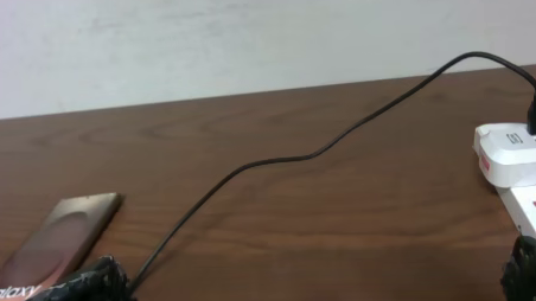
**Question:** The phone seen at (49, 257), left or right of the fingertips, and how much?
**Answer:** left: 0.241 meters

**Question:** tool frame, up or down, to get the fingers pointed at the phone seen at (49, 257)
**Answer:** down

